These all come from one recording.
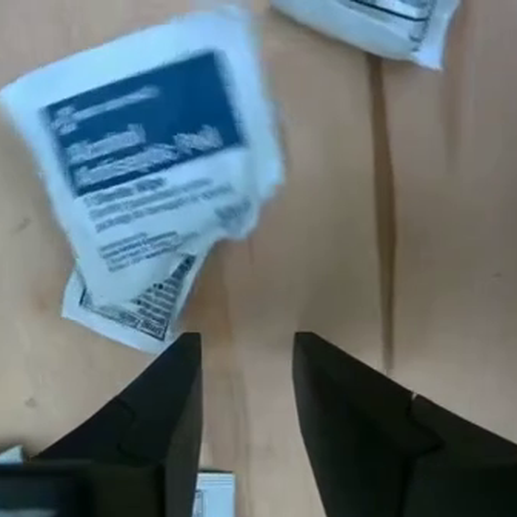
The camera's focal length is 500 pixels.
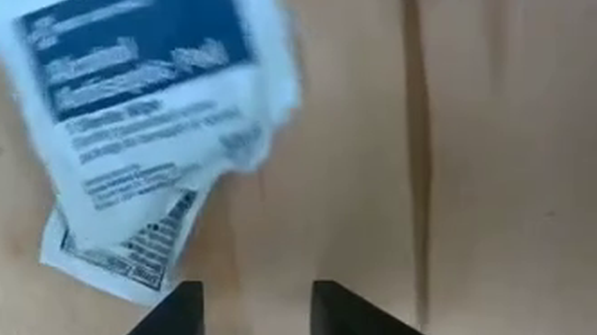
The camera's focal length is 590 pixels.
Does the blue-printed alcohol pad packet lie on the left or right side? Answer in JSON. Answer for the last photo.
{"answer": "left"}
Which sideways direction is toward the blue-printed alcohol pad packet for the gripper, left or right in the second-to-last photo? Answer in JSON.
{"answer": "left"}
